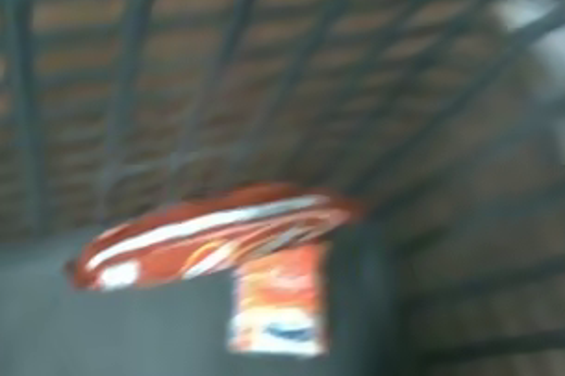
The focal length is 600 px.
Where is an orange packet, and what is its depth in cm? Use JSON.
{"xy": [278, 319], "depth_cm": 35.4}
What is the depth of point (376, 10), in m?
0.221
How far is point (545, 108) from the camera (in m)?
0.267
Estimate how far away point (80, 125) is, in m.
0.236
